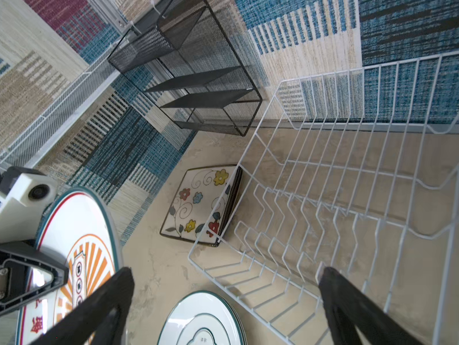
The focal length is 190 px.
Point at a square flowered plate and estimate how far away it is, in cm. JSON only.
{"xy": [204, 183], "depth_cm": 58.6}
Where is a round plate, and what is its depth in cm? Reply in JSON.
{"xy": [202, 321], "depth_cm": 39.8}
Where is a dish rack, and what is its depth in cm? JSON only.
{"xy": [361, 186], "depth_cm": 37.9}
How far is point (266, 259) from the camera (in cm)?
40.6
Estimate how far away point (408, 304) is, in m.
0.27
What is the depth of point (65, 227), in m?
0.20
